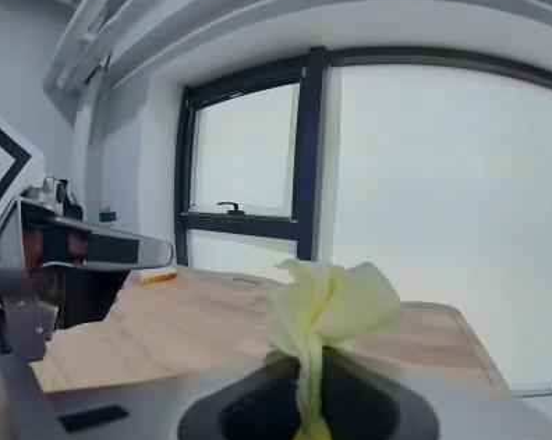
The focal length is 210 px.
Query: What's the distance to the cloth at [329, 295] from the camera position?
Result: 9.9 cm
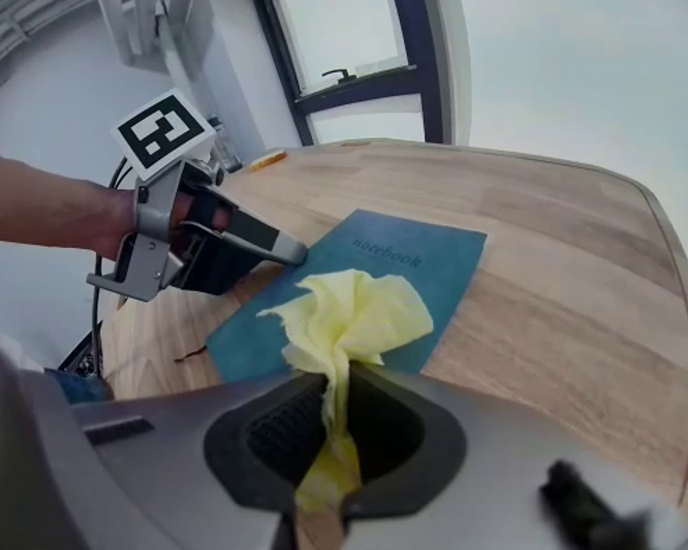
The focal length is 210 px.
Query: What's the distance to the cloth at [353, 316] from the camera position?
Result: 10.7 cm
